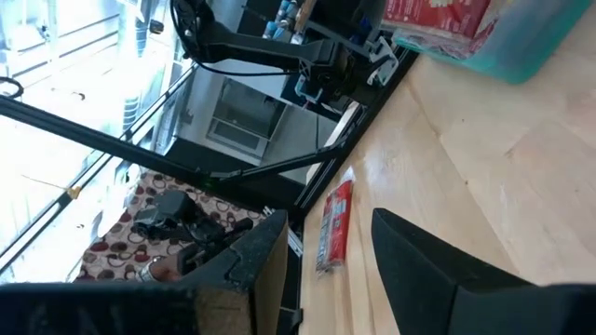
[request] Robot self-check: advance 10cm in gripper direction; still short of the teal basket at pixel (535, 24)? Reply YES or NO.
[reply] YES
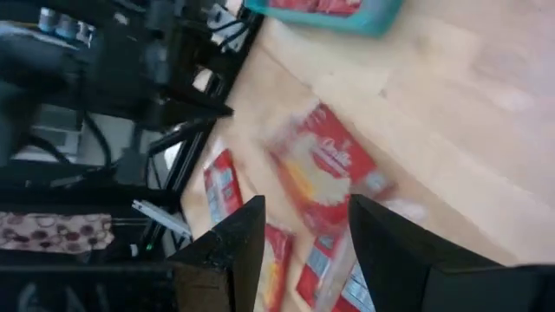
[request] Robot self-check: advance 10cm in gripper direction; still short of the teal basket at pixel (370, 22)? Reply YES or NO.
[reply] YES
